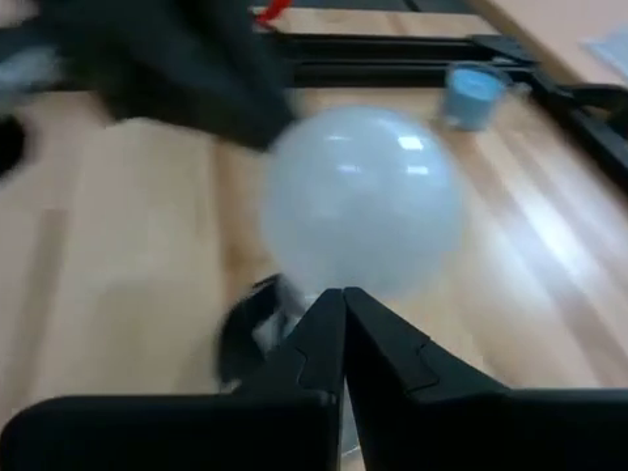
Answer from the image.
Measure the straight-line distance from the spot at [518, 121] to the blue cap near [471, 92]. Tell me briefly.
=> Best guess: 7.6 cm.
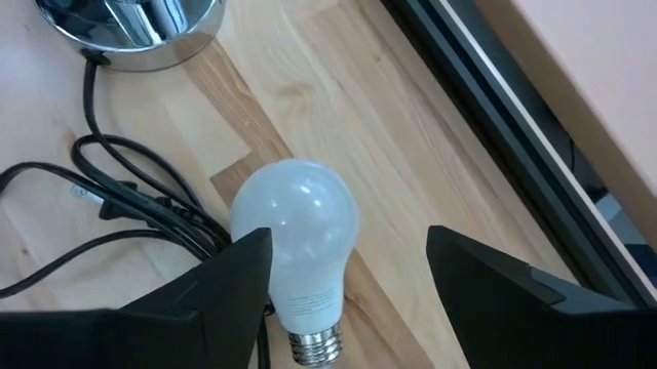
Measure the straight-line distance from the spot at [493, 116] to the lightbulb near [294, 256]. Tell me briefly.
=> Best guess: 14.1 cm.
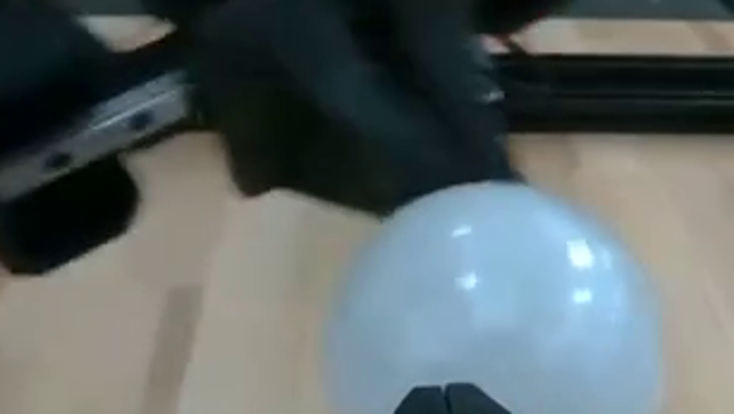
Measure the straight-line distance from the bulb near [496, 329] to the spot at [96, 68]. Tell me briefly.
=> Best guess: 10.8 cm.
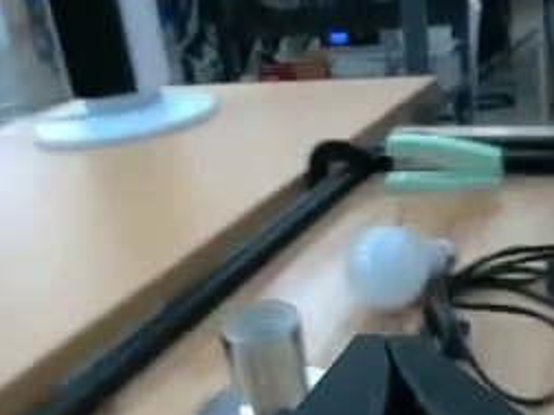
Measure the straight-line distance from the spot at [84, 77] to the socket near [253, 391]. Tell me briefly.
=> Best guess: 87.4 cm.
